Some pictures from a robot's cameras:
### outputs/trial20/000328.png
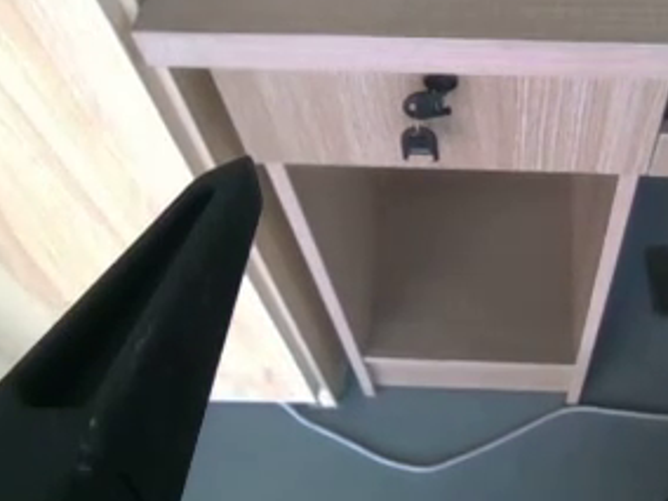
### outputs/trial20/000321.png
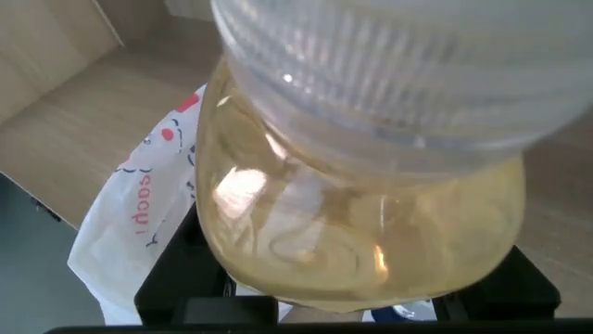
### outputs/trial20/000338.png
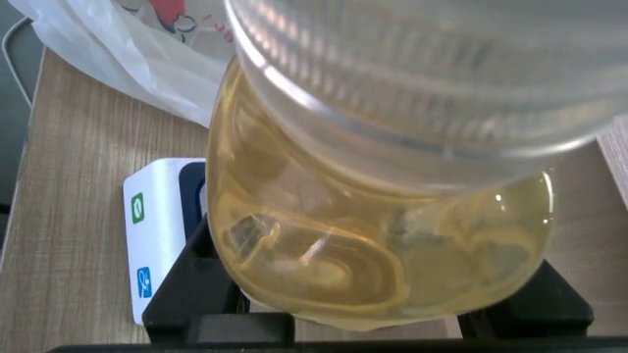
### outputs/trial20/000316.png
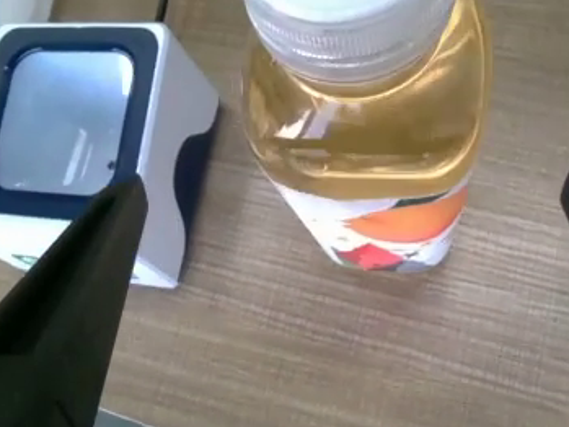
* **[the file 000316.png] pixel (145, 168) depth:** 8.9 inches
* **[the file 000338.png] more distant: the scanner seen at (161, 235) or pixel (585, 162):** Pixel (585, 162)
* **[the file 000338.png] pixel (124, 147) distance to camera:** 9.0 inches
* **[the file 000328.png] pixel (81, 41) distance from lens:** 18.9 inches
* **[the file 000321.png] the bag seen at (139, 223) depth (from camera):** 10.3 inches
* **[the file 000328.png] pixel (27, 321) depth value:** 33.5 inches
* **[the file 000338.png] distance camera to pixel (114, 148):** 8.8 inches
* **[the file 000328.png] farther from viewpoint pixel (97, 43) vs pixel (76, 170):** Pixel (76, 170)
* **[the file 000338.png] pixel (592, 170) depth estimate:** 10.2 inches
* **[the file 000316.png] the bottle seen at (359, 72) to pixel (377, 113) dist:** 0.6 inches
